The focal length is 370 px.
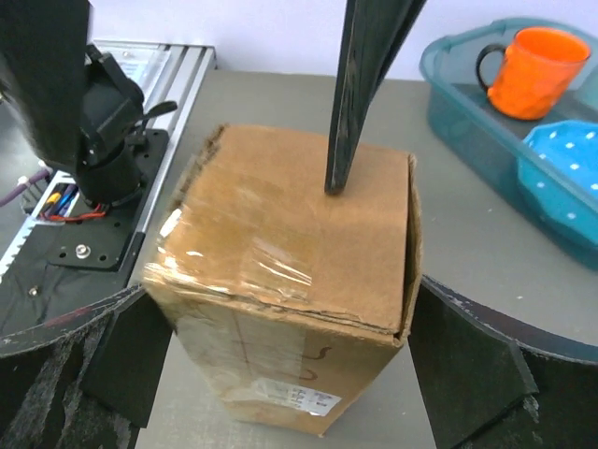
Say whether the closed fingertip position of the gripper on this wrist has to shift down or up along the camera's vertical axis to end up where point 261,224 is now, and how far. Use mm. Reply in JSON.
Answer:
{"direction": "up", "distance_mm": 21}

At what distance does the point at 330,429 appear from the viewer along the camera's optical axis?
0.282 metres

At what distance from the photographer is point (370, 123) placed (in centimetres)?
49.1

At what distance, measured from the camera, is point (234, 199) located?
0.366 feet

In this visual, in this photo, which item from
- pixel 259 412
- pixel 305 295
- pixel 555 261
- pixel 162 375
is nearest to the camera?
pixel 305 295

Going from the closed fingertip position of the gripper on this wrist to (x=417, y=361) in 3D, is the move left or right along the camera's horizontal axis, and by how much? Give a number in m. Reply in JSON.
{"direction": "right", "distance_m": 0.045}

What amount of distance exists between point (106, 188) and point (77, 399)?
13.09 inches

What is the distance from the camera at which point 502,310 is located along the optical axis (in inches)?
13.45

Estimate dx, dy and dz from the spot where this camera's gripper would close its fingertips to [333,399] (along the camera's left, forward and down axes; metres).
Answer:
(-0.019, 0.013, 0.056)

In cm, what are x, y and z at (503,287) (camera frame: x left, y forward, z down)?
(-20.0, 35.5, 5.9)

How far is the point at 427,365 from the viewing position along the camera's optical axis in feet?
0.391

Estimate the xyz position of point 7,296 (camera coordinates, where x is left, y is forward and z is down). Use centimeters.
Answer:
(26.8, 33.4, 6.4)

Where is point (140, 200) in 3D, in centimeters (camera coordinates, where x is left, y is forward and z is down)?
(17.3, 39.8, -2.9)

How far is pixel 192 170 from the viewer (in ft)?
0.390

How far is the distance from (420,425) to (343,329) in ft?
0.807

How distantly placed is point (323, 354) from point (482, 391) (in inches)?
1.74

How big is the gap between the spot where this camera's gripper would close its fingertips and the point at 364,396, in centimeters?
19.6

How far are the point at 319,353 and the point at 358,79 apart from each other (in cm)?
7.8

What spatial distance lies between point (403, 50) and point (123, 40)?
0.444 metres

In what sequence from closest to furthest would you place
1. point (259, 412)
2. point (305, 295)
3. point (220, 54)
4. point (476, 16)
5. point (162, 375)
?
point (305, 295)
point (259, 412)
point (162, 375)
point (476, 16)
point (220, 54)

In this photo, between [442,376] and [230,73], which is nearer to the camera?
[442,376]

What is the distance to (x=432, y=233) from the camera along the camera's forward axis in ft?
1.279

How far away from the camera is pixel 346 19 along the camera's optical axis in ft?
0.262

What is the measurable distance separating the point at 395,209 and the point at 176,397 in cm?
26.4

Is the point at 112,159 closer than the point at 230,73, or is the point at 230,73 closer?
the point at 112,159

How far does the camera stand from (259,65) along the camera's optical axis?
60.6 centimetres
